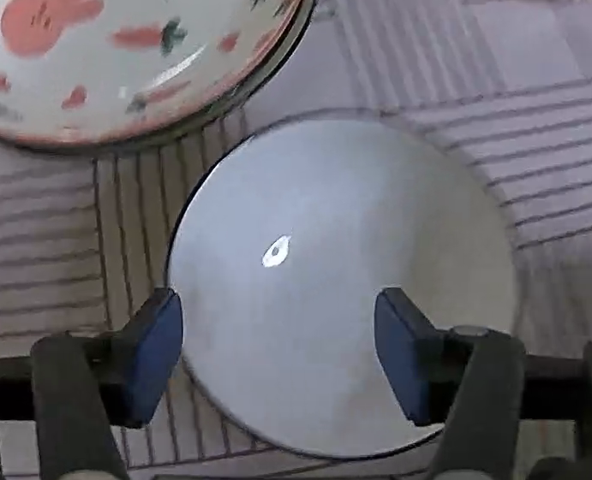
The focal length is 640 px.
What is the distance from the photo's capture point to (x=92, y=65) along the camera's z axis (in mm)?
272

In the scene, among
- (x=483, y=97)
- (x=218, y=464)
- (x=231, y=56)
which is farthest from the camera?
(x=483, y=97)

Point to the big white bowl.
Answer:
[342, 285]

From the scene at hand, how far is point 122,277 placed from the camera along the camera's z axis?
10.35 inches

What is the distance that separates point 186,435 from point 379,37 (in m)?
0.208

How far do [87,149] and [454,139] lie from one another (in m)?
0.163

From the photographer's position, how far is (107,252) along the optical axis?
266 millimetres

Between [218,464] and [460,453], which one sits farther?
[218,464]

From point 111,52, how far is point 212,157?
6.7 centimetres

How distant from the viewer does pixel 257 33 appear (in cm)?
26.2

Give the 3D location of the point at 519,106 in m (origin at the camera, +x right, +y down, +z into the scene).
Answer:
(0.110, -0.063, 0.294)

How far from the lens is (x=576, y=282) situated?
0.869 ft

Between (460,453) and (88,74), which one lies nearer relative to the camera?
(460,453)

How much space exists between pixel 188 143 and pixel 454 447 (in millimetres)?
234

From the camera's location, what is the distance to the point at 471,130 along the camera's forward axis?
289 millimetres

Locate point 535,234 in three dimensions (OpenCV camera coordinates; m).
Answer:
(0.107, -0.001, 0.272)

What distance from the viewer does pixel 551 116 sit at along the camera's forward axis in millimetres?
293

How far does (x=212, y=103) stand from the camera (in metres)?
0.241
